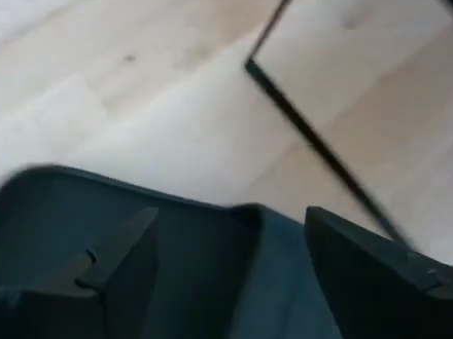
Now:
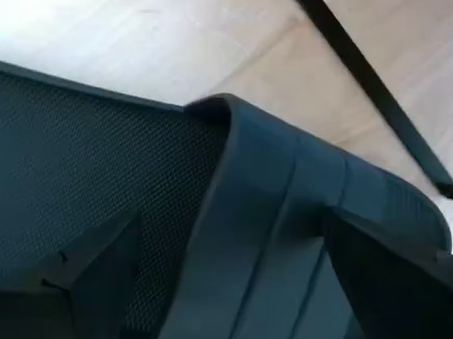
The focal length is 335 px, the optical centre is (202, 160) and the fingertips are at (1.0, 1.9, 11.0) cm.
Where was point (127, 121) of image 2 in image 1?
[191, 219]
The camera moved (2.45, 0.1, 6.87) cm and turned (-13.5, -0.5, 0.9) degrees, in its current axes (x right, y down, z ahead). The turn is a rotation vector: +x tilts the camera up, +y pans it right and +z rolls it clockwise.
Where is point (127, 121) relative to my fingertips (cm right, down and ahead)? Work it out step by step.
In image 1: (191, 219)
Lens distortion: small
Without the rotation = (191, 219) rotated by (13.5, 0.5, -0.9) degrees = (194, 140)
Parallax in x = 194 − 127 = 67 px
Pixels from centre = 194 − 202 = -8 px
Depth = (focal length × move right − pixels from centre × move ahead) / parallax = (335 × 2.45 − (-8) × 6.87) / 67 = (820.75 − (-54.96)) / 67 = 875.71 / 67 = 13.1 cm
Right of the camera = (x − centre x) × depth / focal length = (127 − 202) × 13.1 / 335 = -2.9 cm
Down from the camera = (y − centre y) × depth / focal length = (121 − 160) × 13.1 / 335 = -1.5 cm
Offset = (right, down, depth) − fingertips = (-2.9, -1.5, 13.1) − (1.0, 1.9, 11.0) = (-3.9, -3.4, 2.1) cm
If I closed now, would that point be between the fingertips? no
